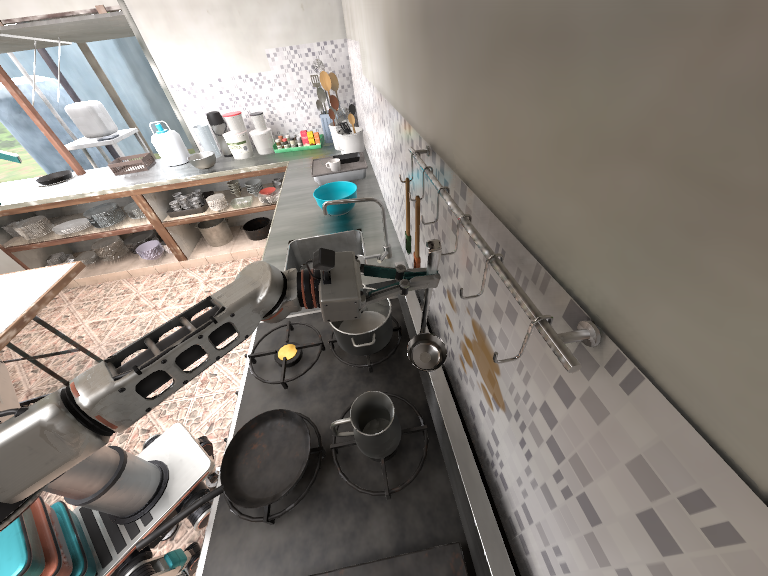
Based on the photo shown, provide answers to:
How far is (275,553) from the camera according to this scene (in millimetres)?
659

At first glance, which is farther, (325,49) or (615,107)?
(325,49)

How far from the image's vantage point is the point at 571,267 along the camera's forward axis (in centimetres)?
27.5

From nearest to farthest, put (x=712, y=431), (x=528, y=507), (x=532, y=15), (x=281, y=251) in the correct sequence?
(x=712, y=431) → (x=532, y=15) → (x=528, y=507) → (x=281, y=251)

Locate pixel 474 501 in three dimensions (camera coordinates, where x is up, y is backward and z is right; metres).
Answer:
(-0.412, -0.552, 0.175)

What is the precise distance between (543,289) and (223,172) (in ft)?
9.529

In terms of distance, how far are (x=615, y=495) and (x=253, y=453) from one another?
80.2 cm

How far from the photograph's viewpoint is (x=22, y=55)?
540.7cm

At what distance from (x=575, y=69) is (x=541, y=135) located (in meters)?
0.059

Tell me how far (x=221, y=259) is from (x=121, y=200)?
1.264 m

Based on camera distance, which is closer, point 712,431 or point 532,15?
point 712,431

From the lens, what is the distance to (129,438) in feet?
5.839

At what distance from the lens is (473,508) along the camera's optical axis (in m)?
0.544

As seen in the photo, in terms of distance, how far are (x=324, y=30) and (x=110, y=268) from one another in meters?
3.201

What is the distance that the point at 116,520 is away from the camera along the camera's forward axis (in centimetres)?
98.8

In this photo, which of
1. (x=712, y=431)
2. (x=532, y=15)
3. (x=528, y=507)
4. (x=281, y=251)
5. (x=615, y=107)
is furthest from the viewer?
(x=281, y=251)

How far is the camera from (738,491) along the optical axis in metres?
0.167

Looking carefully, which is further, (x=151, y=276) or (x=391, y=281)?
(x=151, y=276)

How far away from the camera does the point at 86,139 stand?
387.1 cm

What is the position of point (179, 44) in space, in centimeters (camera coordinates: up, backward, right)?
(202.7, -238.3, -170.2)

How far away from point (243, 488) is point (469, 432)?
588mm

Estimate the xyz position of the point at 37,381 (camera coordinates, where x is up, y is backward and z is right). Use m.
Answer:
(-0.711, -2.175, -2.633)

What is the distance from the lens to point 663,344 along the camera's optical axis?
19.9 centimetres
